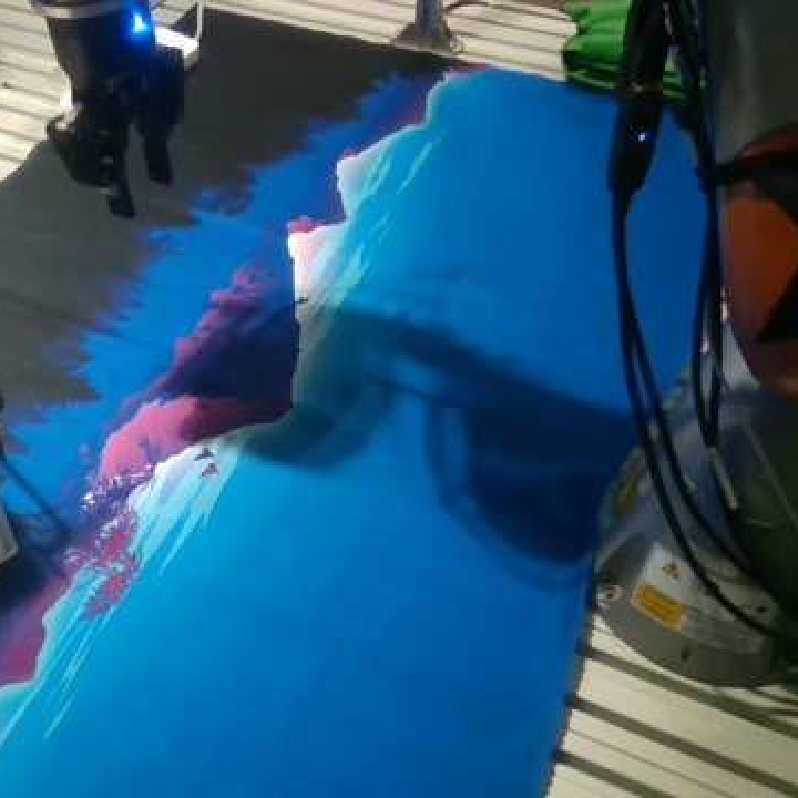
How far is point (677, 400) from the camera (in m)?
0.708
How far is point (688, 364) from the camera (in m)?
0.715
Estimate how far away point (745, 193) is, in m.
0.501
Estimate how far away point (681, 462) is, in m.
0.690
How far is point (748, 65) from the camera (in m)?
0.484
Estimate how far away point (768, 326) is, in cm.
51.1
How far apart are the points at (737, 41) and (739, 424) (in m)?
0.272
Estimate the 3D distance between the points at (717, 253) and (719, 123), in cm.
6.7
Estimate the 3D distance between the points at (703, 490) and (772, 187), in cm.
25.3
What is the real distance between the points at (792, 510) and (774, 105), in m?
0.284
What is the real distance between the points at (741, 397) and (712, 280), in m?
0.147
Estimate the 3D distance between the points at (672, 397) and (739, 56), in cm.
28.6
